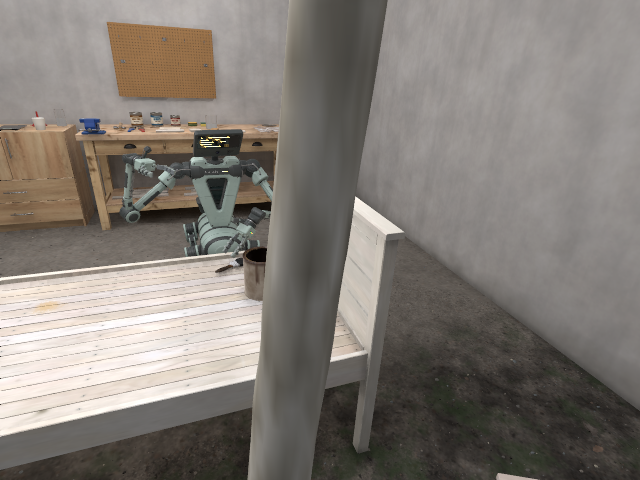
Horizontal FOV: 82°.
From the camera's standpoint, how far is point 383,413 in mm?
1711

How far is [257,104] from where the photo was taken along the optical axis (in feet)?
13.053

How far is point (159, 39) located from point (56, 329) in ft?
10.019

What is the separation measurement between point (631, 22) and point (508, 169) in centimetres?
91.0

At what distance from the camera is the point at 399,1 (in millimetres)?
3310

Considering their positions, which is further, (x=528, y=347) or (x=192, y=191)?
(x=192, y=191)

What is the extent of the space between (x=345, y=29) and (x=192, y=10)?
4.004 m

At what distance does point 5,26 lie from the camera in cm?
306.1

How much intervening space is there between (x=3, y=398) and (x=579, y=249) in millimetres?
2559

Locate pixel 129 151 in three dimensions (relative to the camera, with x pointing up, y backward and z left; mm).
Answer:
(784, -3246, 1688)

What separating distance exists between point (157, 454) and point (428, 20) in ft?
11.145

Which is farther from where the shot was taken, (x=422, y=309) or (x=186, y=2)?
(x=186, y=2)

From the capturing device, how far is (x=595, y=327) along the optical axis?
1951 millimetres

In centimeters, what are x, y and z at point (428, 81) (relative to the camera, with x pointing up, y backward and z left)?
(131.6, -304.2, -90.1)

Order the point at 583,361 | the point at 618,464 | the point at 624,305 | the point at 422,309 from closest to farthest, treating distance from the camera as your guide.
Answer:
the point at 618,464 < the point at 624,305 < the point at 583,361 < the point at 422,309

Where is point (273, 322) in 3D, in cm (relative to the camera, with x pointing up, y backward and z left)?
(-7.1, -31.5, 4.0)

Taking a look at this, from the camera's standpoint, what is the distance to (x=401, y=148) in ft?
11.556

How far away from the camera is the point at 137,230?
136.39 inches

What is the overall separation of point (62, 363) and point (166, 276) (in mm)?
605

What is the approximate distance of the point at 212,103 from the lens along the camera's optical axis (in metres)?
3.826

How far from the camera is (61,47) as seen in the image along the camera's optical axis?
3237mm

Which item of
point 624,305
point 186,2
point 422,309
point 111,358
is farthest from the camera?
point 186,2

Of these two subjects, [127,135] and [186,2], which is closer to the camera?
[127,135]
